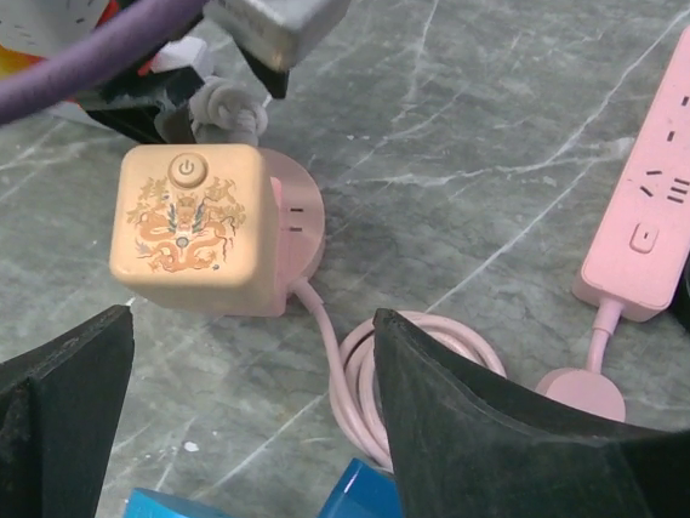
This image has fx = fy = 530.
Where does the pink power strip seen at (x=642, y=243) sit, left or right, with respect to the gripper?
Right for the pink power strip.
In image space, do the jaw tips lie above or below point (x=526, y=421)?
The jaw tips appear above point (x=526, y=421) in the image.
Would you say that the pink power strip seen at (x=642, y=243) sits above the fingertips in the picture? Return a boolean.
True.
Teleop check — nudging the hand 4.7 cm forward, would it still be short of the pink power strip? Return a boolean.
True
